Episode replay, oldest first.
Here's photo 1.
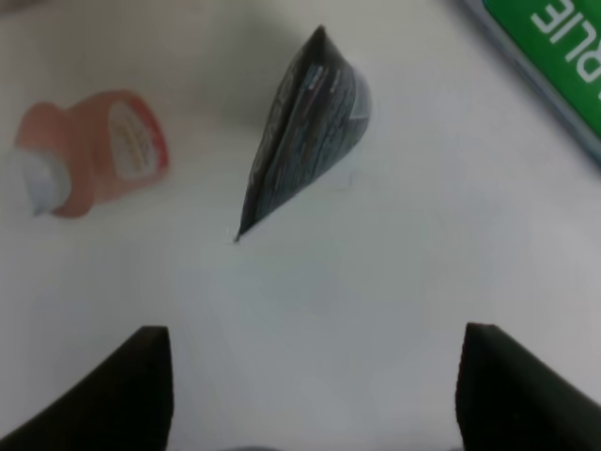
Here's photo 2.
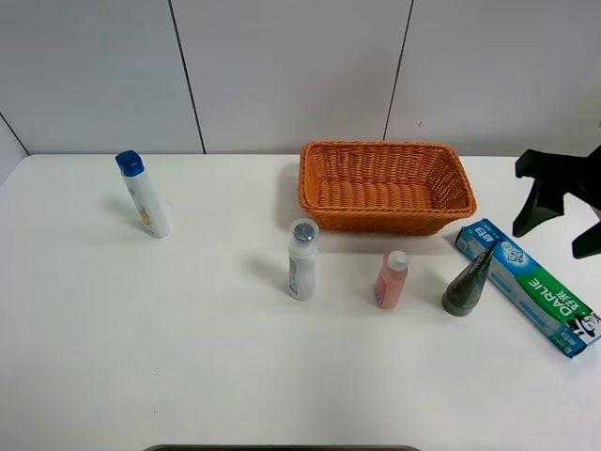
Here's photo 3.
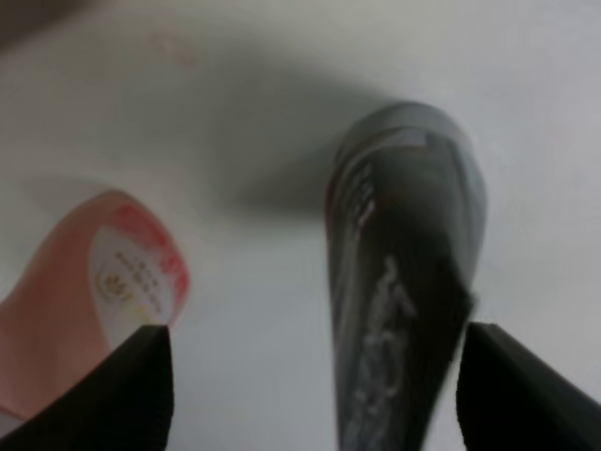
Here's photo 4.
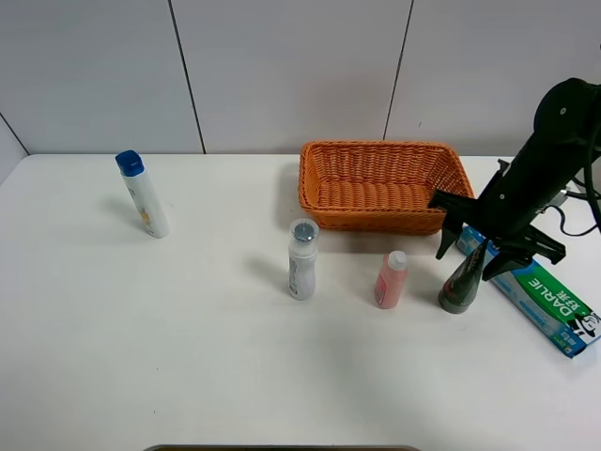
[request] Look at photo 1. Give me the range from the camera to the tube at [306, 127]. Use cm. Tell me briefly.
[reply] About 21.3 cm from the camera.
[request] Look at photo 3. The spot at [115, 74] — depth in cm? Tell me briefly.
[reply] Its depth is about 19.7 cm.
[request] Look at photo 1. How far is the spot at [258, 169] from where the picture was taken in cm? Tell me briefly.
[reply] It's roughly 20.3 cm from the lens.
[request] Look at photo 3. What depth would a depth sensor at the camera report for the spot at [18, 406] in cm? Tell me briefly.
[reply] 14.3 cm.
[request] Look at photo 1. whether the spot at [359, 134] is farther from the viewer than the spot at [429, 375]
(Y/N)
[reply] N
